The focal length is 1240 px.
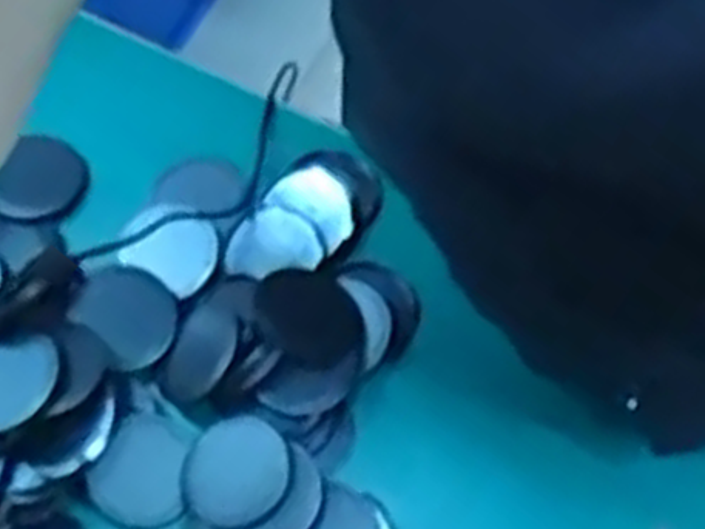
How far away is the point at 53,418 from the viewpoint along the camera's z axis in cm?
55.1

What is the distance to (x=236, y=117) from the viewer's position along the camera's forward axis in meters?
0.68

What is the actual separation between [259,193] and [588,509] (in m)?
0.22

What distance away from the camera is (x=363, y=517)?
56.2 centimetres

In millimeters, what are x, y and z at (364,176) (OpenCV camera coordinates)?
(6, -44, 626)

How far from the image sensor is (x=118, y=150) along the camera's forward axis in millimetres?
654

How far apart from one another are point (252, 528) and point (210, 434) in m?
0.05

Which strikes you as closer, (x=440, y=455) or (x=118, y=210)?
(x=440, y=455)

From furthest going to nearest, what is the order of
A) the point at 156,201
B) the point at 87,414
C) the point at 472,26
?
the point at 156,201
the point at 87,414
the point at 472,26

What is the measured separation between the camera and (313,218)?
0.62 meters

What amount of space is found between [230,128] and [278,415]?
0.18m

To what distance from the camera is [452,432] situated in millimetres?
576

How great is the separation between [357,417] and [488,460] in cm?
6.4

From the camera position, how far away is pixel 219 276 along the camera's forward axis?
0.62 meters

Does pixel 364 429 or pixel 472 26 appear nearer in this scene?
pixel 472 26

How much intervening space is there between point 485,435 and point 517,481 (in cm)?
2.6

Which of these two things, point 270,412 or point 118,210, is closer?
point 270,412

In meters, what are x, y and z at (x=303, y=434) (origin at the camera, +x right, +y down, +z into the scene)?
(-0.023, 0.078, 0.565)

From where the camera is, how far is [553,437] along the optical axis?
1.872ft

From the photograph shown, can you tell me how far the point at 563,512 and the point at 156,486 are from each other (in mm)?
187

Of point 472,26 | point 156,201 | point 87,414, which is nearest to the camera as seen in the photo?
point 472,26

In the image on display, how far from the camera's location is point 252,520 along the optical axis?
55.5 centimetres

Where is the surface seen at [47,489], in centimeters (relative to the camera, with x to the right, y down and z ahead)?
(-13.5, 9.9, 54.7)
